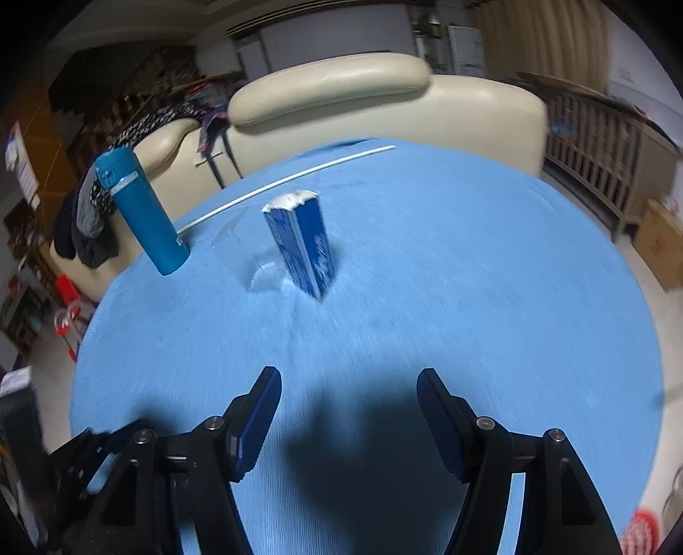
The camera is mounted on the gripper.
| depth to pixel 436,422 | 9 centimeters |
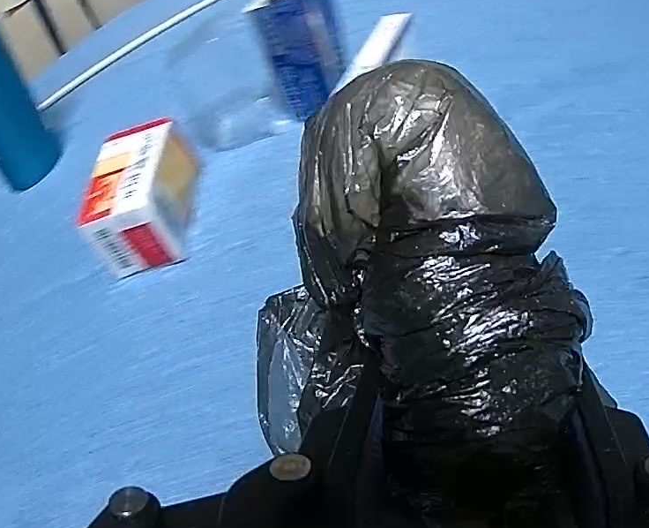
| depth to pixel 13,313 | 33 centimeters |
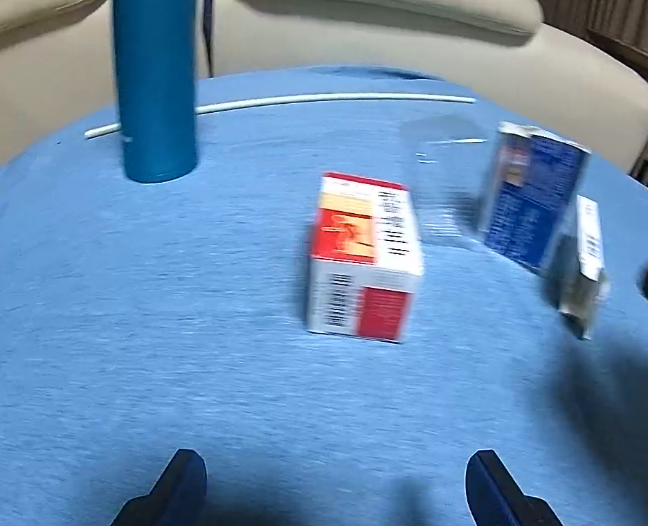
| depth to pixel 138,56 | 26 centimeters |
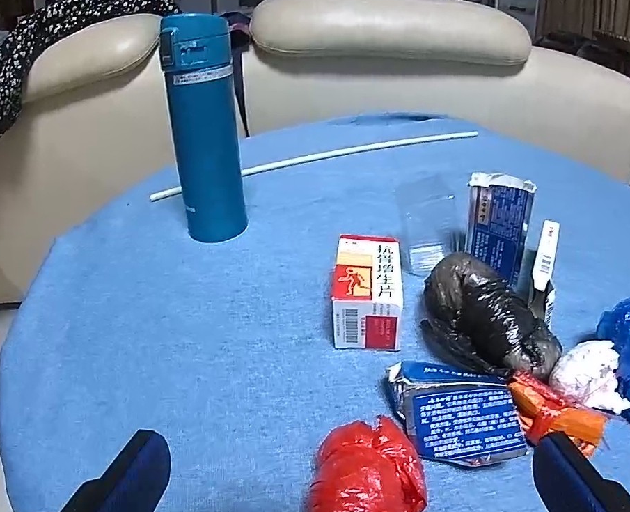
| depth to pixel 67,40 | 69 centimeters |
